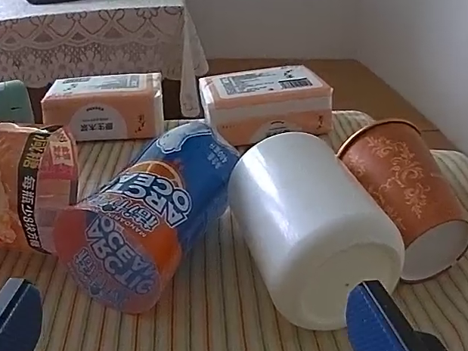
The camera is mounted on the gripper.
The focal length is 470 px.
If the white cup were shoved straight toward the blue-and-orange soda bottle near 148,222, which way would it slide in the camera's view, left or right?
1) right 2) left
2) left
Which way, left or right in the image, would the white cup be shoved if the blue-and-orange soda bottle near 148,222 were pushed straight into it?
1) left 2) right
2) right
